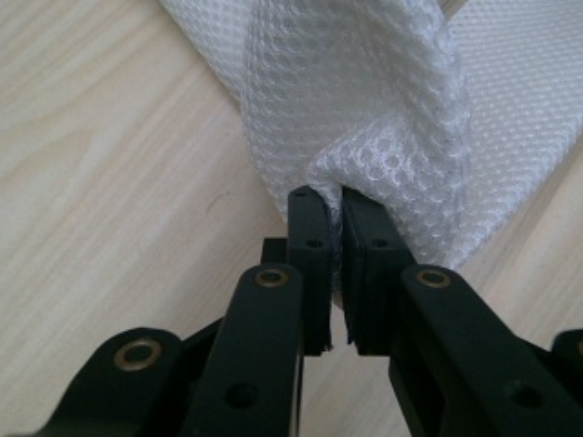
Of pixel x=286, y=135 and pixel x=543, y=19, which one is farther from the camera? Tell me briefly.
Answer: Pixel x=543, y=19, by depth.
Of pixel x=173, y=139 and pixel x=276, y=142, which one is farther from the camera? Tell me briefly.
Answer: Pixel x=173, y=139, by depth.
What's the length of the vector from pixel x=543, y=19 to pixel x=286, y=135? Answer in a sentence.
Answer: They're about 14.8 centimetres apart.
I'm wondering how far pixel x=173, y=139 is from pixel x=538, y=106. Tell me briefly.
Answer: Close to 15.4 centimetres.
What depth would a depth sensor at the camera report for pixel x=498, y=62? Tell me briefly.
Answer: About 17.3 centimetres from the camera.
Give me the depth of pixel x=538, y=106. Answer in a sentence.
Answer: I'd estimate 16.4 centimetres.
